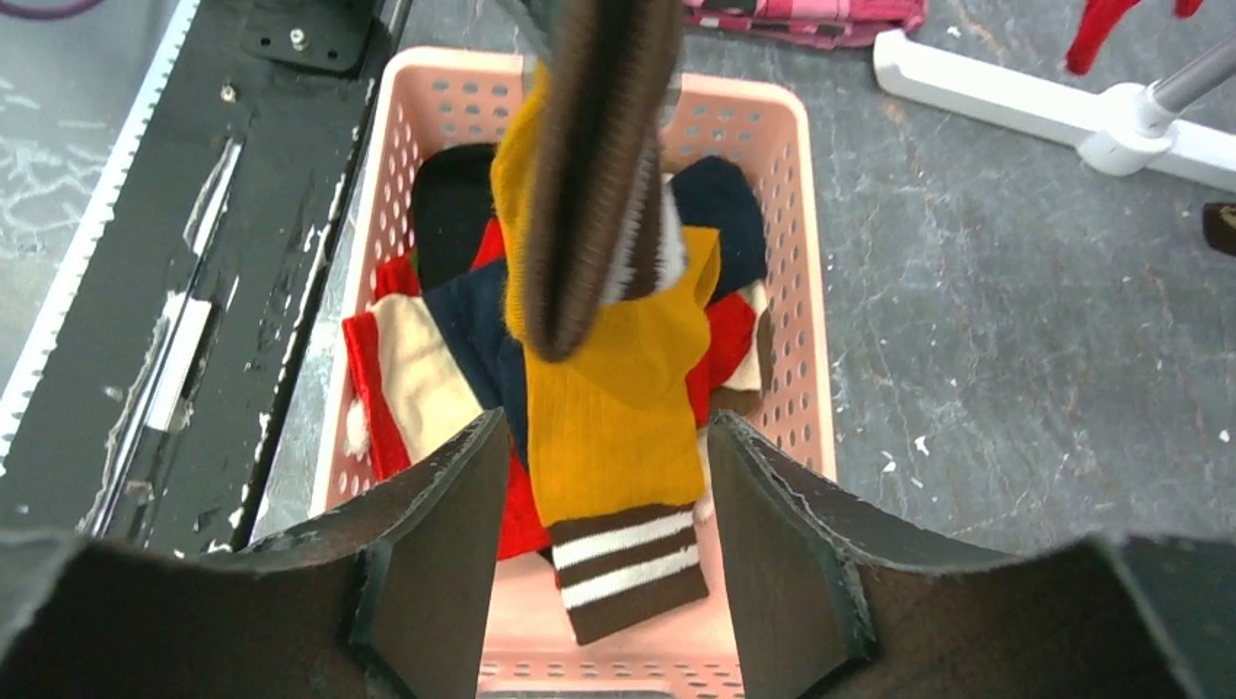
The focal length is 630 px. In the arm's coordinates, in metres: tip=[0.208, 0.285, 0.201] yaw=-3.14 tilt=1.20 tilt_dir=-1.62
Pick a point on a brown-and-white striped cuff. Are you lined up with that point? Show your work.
Brown-and-white striped cuff: at (628, 552)
Where the gripper would land if it went straight down: (565, 485)
Error right in the image ~ 0.032 m
Error up in the image ~ -0.029 m
Image right, in the arm's axes = (cos(yaw), sin(yaw)) = (cos(-3.14), sin(-3.14)) = (-1.000, -0.002)
Image up, in the arm's axes = (-sin(yaw), cos(yaw)) = (0.002, -1.000)
Move = error right * image right + error up * image up = 0.032 * (-1.000, -0.002) + (-0.029) * (0.002, -1.000) = (-0.032, 0.029) m
New position = tip + move = (0.208, 0.285) + (-0.032, 0.029) = (0.176, 0.314) m
Length of the move = sqrt((-0.032)**2 + 0.029**2) = 0.043 m
Lined up (within 0.02 m)? 0.043 >= 0.02, so no
